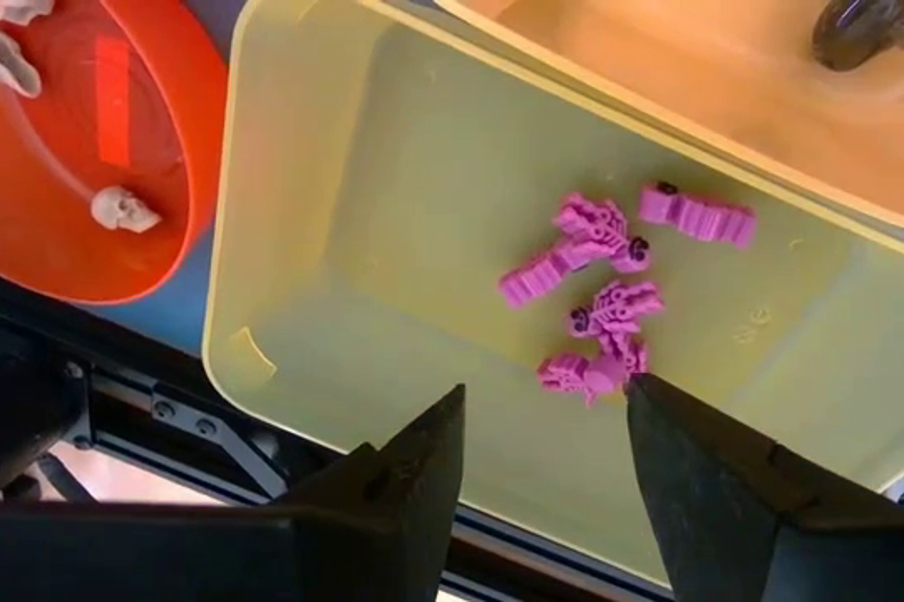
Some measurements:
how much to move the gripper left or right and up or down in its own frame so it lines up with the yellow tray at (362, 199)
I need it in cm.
Left by 5.5 cm; up by 2.4 cm.
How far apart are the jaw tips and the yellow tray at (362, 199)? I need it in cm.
Approx. 11.8 cm.
